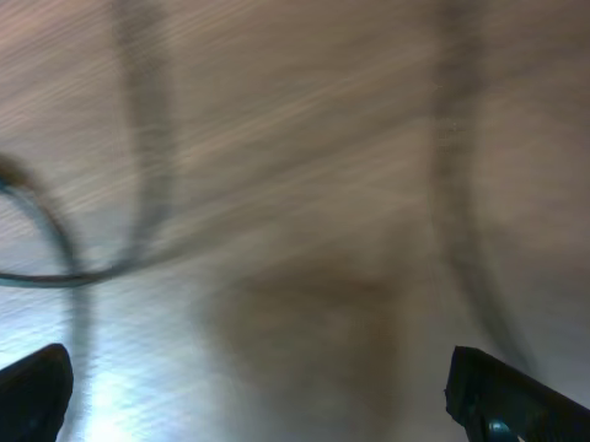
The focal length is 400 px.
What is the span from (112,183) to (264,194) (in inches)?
2.16

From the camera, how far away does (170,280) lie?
12.9 cm

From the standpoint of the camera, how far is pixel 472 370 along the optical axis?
0.298ft

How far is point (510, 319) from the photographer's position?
119 mm

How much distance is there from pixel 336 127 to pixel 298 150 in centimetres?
1.5

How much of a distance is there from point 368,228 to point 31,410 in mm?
98

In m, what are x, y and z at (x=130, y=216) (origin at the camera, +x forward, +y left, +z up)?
(0.134, 0.057, 0.001)

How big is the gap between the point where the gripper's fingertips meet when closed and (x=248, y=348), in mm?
31

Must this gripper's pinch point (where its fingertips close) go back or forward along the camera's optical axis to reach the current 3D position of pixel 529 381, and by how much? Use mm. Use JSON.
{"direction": "back", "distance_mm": 17}

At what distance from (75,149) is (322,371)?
115mm

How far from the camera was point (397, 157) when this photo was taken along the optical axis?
5.08 inches

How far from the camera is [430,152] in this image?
12.8 cm

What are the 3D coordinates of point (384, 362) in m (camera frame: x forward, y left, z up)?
(0.120, -0.026, -0.042)

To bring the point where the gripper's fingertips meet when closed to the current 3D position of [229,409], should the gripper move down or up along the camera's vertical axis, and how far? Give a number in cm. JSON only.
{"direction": "down", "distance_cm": 2.4}

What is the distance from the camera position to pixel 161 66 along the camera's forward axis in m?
0.141

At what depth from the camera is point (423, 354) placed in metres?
0.120

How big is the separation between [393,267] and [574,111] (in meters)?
0.073

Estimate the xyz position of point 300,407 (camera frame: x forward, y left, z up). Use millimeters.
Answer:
(120, -2, -56)

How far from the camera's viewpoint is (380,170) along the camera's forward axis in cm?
12.9

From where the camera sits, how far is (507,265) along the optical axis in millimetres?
122

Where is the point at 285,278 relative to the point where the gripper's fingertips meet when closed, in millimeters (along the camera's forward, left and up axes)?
(32, -4, 17)

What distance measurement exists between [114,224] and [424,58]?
118mm
